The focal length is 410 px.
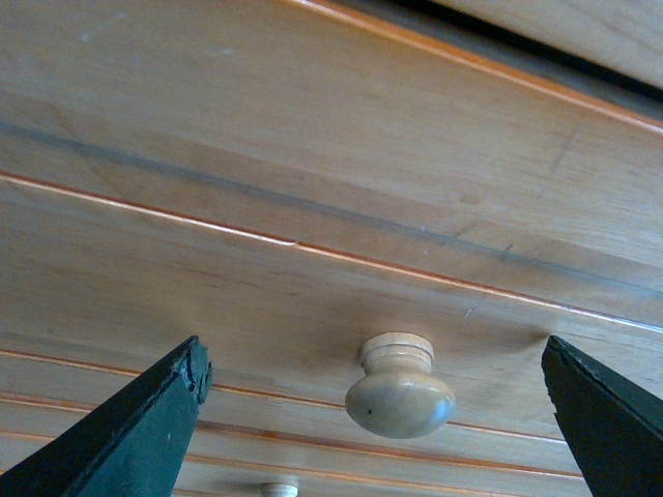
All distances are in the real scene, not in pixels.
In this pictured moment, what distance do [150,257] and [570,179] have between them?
0.252 ft

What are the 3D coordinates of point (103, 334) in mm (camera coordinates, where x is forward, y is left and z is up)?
(104, 58, -21)

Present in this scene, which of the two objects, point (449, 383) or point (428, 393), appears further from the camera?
point (449, 383)

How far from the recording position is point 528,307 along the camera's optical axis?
91 millimetres

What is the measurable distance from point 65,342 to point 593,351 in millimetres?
137

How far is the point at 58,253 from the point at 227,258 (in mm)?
33

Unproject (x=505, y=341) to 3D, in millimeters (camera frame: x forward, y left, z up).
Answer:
(101, -43, -22)

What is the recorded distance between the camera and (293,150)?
6.3 centimetres

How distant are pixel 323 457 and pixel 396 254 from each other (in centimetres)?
13.0

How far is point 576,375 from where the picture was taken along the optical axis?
3.32 inches

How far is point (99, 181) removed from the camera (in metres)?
0.068

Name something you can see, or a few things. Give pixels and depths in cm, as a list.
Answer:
- round pale knob (399, 388): 8.8 cm
- drawer (312, 155): 6.3 cm

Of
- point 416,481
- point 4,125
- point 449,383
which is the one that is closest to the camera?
point 4,125

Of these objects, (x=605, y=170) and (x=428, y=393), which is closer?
(x=605, y=170)

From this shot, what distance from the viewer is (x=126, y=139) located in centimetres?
6.2

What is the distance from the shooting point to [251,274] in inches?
3.33

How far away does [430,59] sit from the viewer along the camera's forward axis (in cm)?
5.3

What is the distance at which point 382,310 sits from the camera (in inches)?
3.66
